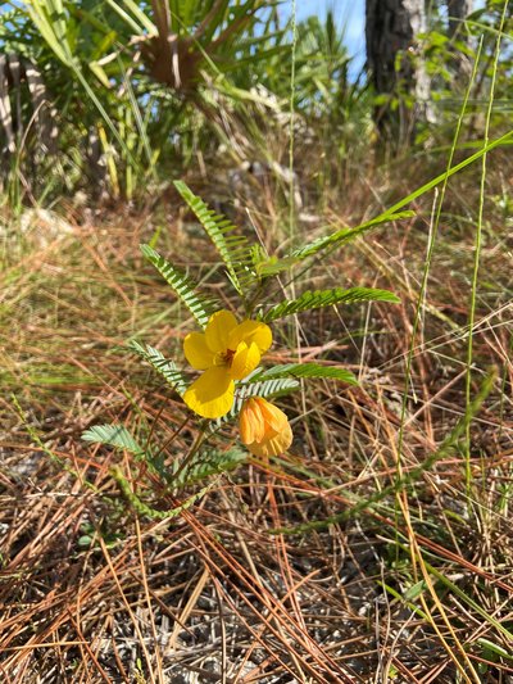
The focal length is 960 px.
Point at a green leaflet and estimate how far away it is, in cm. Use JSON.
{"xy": [326, 300], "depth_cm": 33.9}
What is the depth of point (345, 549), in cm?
43.1
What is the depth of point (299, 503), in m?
0.446
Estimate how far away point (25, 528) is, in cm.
41.9
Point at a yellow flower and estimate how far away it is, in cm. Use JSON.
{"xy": [222, 361], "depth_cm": 34.0}
